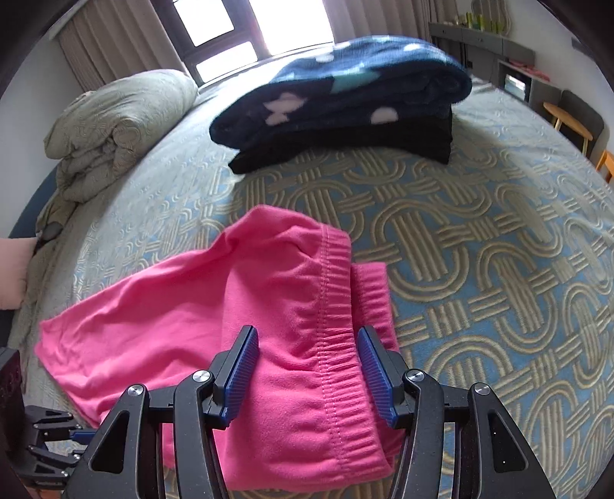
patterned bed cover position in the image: column 480, row 250
